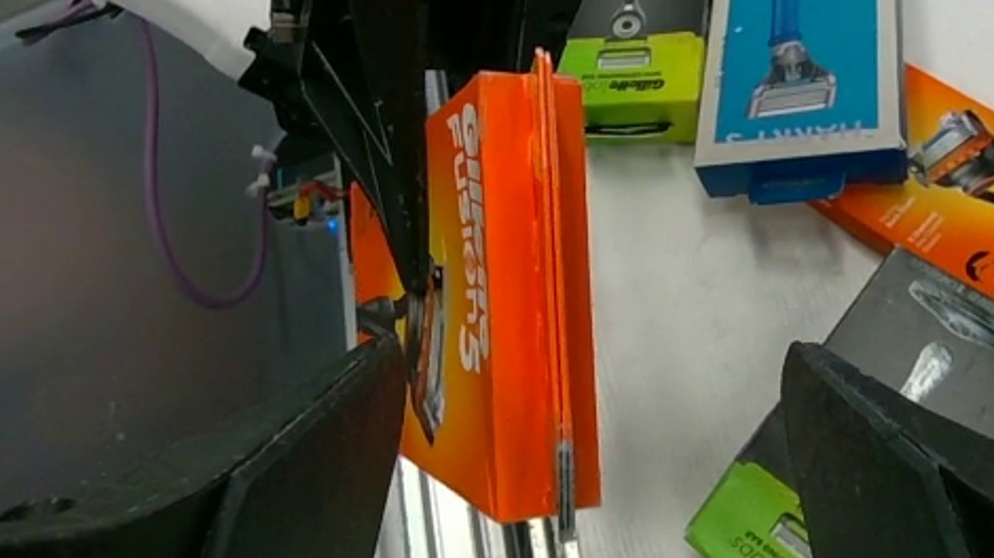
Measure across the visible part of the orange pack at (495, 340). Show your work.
Real size ~ 9.7 cm
Edge pixels: (482, 73), (504, 521)
Size in pixels = sqrt((504 - 482)**2 + (521 - 73)**2) = 449 px
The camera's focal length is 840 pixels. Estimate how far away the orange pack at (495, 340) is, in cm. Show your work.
Depth = focal length * real size / size in pixels = 840 * 9.7 / 449 = 18.1 cm
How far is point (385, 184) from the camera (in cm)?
24.0
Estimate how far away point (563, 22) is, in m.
0.236
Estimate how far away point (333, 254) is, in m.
0.585
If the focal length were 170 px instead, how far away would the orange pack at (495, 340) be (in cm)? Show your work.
Depth = focal length * real size / size in pixels = 170 * 9.7 / 449 = 3.7 cm
